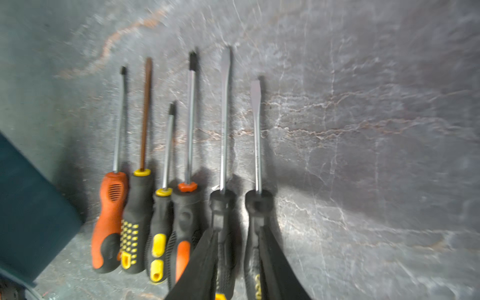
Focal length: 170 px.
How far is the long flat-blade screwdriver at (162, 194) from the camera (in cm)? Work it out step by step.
Actual size: about 15.5 cm
Endpoints: (153, 283), (173, 103)
Size in pixels = sqrt((173 - 153)^2 + (283 - 103)^2) = 181 px
Depth = focal length * actual size / size in pixels = 170 * 15.5 / 181 = 14.6 cm
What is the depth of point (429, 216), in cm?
9.8
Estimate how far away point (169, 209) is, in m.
0.15
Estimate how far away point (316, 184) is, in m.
0.12
